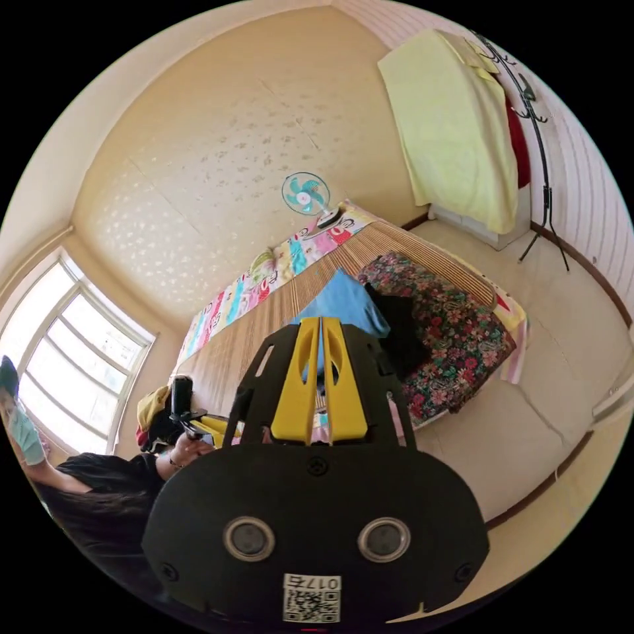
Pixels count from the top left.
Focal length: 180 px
The spot at <162, 409> sits 86.3 cm from the camera.
